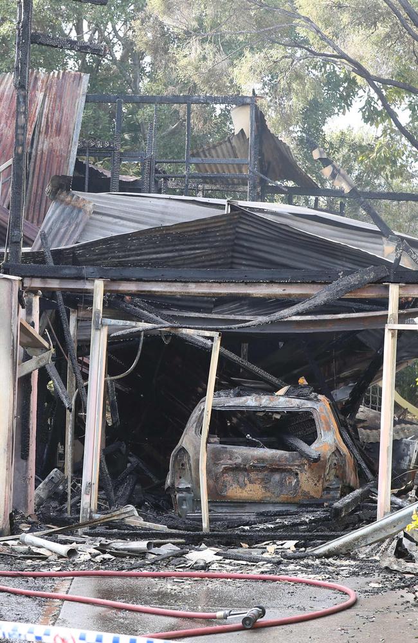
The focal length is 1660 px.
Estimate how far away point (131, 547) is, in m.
15.398
